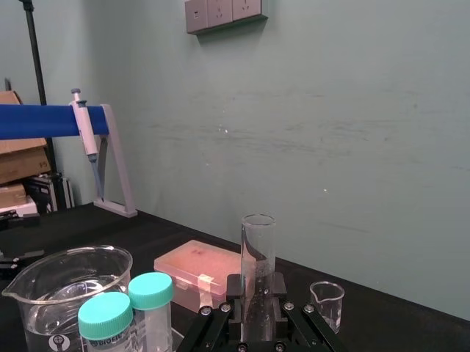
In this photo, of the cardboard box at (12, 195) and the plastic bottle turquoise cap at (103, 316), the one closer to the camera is the plastic bottle turquoise cap.
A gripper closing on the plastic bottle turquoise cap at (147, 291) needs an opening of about 32 mm.
